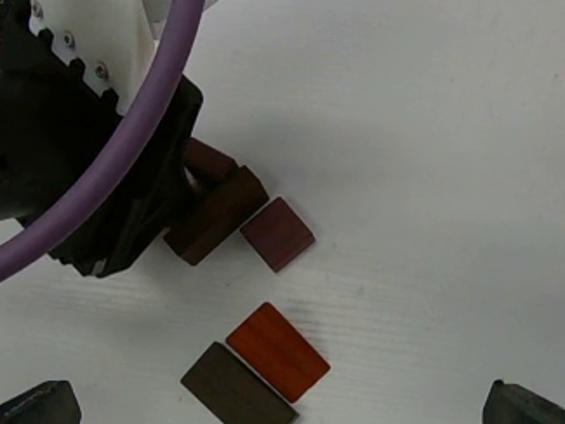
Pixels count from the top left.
open gripper how much for the dark brown wood block near 279,235 (centimeters)? 2.9
What distance is the dark brown slab near 230,390 from the camera at (centimeters)? 36.3
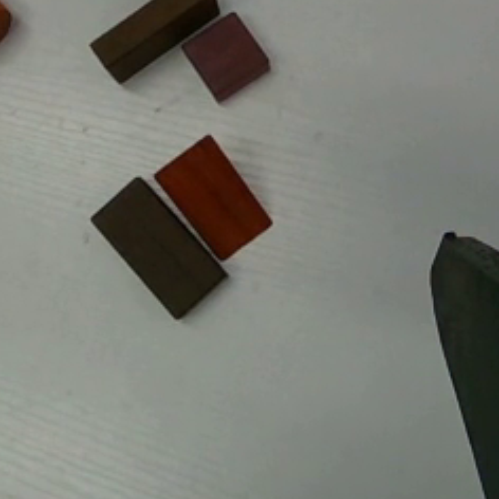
open gripper how much for the dark brown slab near 136,223 (centimeters)? 2.9
What distance is the dark brown slab near 136,223 from the camera at (centimeters)? 36.8
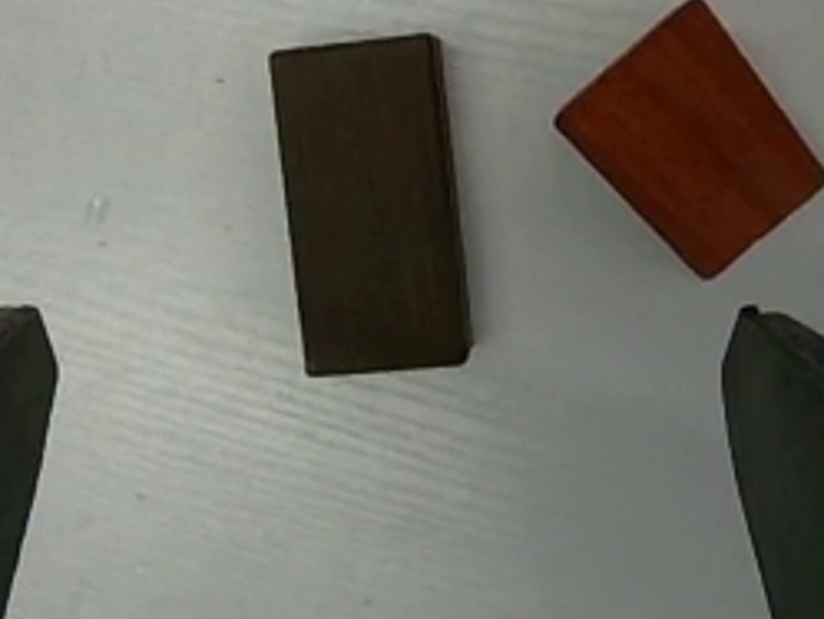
open gripper how much for the dark brown block near 359,110 (centimeters)? 2.9
What distance is the dark brown block near 359,110 from the camera at (centimeters)? 23.0
